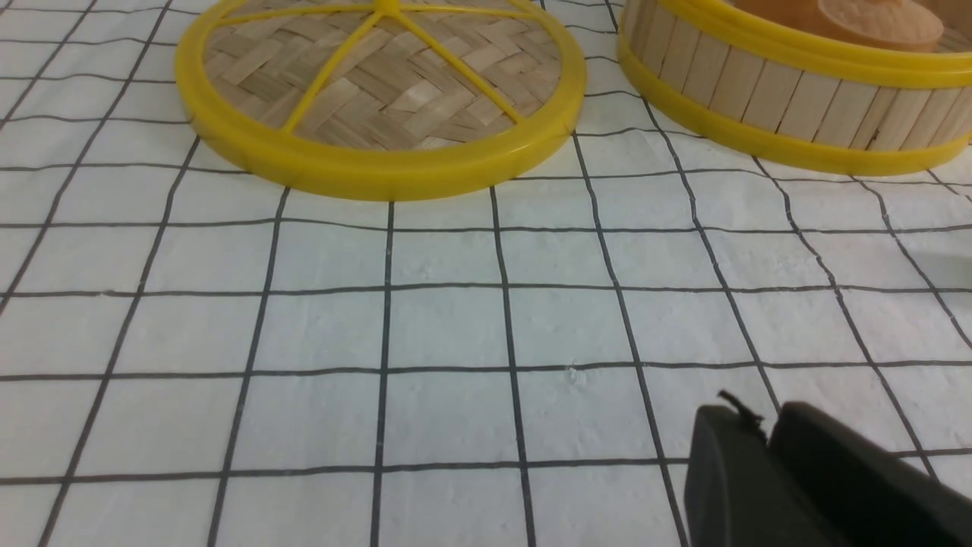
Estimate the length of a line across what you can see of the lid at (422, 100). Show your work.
Physical size ≈ 19.8 cm
Edge pixels: (183, 100), (582, 100)
Size in the image = 582 - 183 = 399 px
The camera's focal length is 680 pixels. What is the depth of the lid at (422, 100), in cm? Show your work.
Depth = focal length · physical size / size in the image = 680 · 19.8 / 399 = 33.7 cm
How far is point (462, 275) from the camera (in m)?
0.28
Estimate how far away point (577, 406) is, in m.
0.24
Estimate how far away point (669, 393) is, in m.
0.25
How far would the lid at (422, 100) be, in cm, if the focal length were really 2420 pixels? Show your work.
Depth = focal length · physical size / size in the image = 2420 · 19.8 / 399 = 120.1 cm
